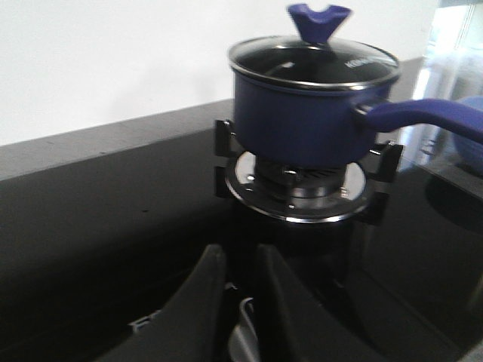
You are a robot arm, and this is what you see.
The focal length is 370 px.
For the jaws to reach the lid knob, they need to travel 69mm right, 72mm up and 254mm forward.
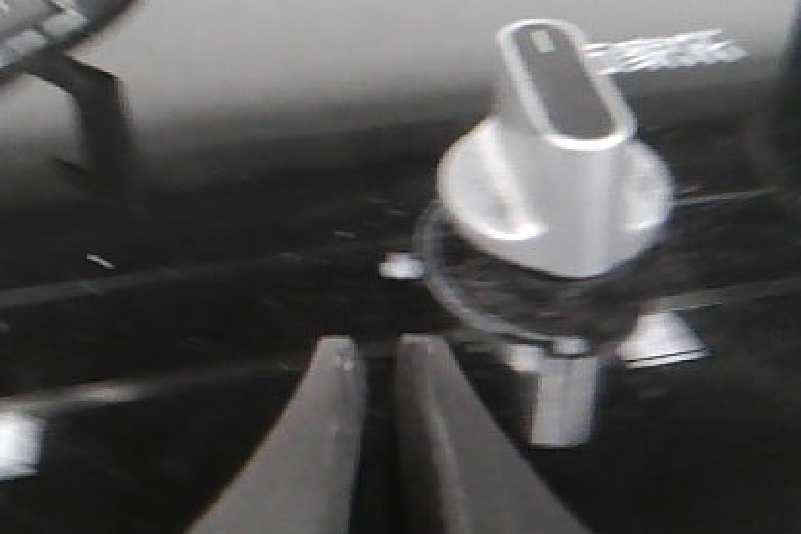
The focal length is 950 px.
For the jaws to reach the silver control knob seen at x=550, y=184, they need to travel 30mm right, 6mm up and 54mm forward.
